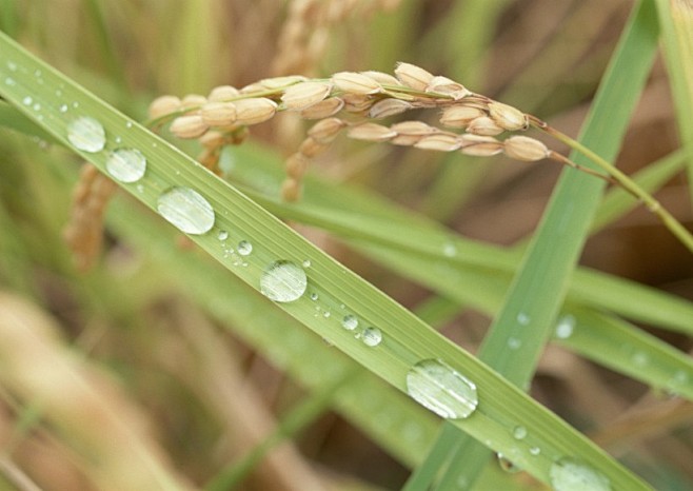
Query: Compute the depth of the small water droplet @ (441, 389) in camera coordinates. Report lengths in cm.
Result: Estimated at 15.9 centimeters.
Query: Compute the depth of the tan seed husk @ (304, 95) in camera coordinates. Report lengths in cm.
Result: Estimated at 15.1 centimeters.
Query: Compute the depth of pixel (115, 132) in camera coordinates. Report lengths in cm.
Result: Estimated at 16.5 centimeters.
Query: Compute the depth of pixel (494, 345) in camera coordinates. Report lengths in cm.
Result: Estimated at 18.6 centimeters.
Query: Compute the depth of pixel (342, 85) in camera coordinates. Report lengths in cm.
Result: Estimated at 15.0 centimeters.
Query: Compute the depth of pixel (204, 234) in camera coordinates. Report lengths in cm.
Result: Estimated at 15.8 centimeters.
